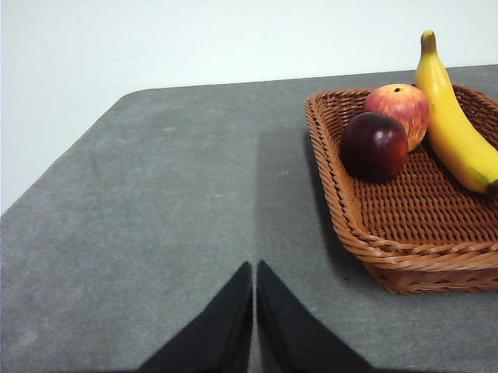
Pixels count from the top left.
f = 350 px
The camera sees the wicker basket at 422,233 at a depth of 28.1 centimeters.
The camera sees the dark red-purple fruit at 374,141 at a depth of 32.1 centimeters.
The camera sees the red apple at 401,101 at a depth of 35.7 centimeters.
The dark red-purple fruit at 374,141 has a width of 6.2 centimeters.
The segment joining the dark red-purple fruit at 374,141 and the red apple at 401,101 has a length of 7.0 centimeters.
